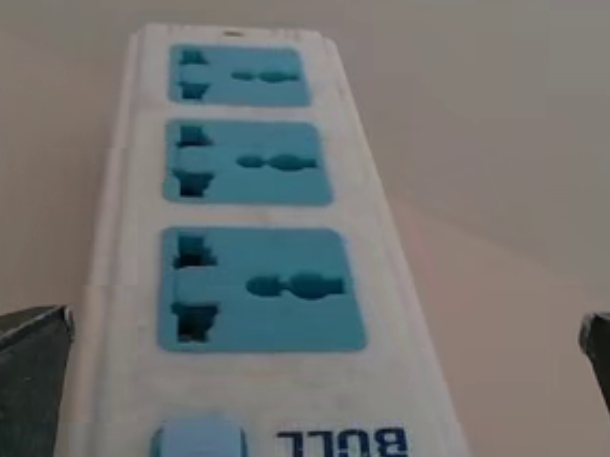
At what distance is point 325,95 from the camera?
0.198 metres

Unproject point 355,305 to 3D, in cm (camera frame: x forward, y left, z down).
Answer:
(13.6, -0.8, 1.2)

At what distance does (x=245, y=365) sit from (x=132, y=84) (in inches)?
3.91

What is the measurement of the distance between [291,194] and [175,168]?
0.075ft

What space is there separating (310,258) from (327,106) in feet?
0.196

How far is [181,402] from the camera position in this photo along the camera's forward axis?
0.109 m

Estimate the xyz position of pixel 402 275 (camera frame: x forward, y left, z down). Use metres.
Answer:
(0.144, -0.016, 0.008)

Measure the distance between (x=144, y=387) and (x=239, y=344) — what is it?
1.6cm

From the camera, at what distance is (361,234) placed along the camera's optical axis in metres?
0.152

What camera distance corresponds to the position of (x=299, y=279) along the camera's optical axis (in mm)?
141

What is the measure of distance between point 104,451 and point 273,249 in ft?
0.172

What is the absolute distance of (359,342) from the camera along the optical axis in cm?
12.9

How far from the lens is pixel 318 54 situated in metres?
0.216

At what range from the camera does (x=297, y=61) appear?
21.2cm

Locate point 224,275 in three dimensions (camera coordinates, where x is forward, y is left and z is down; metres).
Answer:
(0.135, 0.013, 0.008)

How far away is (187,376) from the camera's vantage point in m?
0.113

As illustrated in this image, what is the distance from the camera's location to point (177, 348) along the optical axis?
118 mm

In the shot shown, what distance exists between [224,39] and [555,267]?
107 mm
